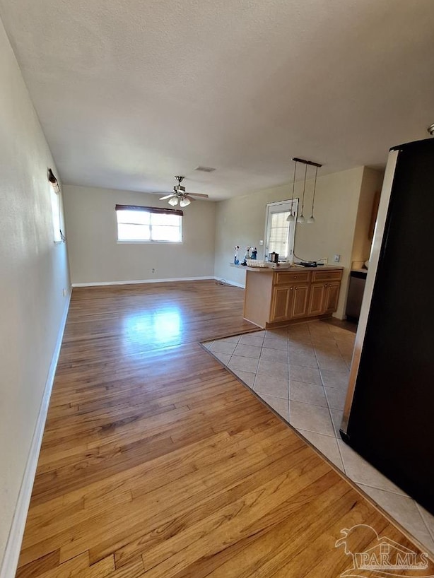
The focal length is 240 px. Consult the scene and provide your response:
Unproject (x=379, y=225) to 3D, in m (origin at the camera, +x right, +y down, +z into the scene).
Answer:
(0.95, -0.37, 1.41)

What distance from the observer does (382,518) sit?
1229 millimetres

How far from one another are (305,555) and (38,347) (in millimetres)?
2026

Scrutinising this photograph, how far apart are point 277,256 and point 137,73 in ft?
9.73

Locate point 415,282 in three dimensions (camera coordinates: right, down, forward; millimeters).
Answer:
(1039, -33, 1269)

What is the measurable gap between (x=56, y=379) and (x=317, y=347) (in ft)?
9.77

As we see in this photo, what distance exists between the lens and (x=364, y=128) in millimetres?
2477

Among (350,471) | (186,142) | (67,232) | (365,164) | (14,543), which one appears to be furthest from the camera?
(67,232)

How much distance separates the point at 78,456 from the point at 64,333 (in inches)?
87.0

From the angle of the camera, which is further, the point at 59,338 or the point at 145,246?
the point at 145,246

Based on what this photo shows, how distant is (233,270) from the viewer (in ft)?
23.0

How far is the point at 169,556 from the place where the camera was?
1045 mm

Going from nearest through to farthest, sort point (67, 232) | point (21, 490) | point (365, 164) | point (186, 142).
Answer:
point (21, 490) → point (186, 142) → point (365, 164) → point (67, 232)

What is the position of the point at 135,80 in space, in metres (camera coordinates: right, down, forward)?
(-0.62, -1.60, 1.81)

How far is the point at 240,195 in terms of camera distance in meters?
6.42

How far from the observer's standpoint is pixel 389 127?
2450 millimetres

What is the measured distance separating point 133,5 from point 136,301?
14.4ft

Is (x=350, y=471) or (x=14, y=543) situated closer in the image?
(x=14, y=543)

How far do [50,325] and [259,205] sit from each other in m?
5.05

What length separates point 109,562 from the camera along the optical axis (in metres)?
1.01

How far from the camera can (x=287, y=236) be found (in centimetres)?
520

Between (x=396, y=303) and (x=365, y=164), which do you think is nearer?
(x=396, y=303)

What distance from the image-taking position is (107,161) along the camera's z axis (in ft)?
12.5
